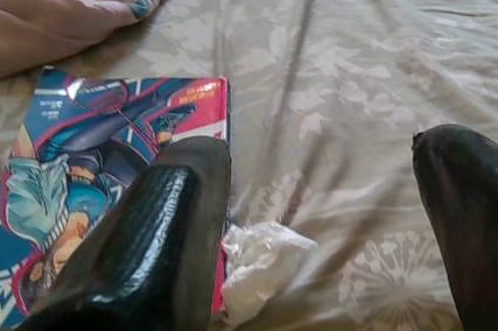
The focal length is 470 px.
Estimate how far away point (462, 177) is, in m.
0.079
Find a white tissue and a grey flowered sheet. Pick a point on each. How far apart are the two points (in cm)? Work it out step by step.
White tissue: at (265, 252), depth ≈ 26.9 cm
Grey flowered sheet: at (366, 14), depth ≈ 48.7 cm
Offset across the image ≈ 22.1 cm
Depth offset = 48.7 - 26.9 = 21.8 cm
Distance = √(offset across the image² + depth offset²) = √(22.1² + 21.8²) = 31.0 cm
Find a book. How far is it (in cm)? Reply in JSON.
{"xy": [89, 135], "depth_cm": 34.2}
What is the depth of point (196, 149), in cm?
8.1
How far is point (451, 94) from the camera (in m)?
0.409
